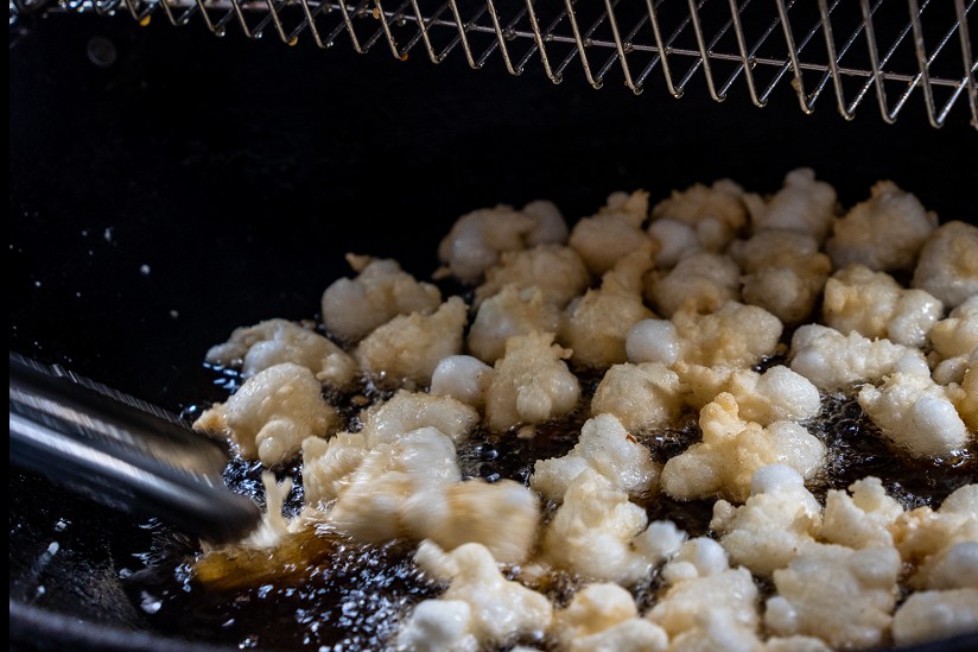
Camera distance of the metal tongs? Report lengths in m.
=> The depth is 0.558 m.
I need the actual distance from the point at (939, 295) to the metal wire rack at (639, 7), not the on-screen one. Report lengths in m.
=> ~0.199 m
From this vantage point, how far off is the metal wire rack at (639, 7)? Report lengths in m.
=> About 0.792 m.
Ranking the point at (817, 608) and the point at (199, 61) by distance from the camera, which comes out farther?
=> The point at (199, 61) sits farther back.
what is distance of the point at (906, 215) to the camera
Report lengths in m.
=> I'd say 0.740 m.
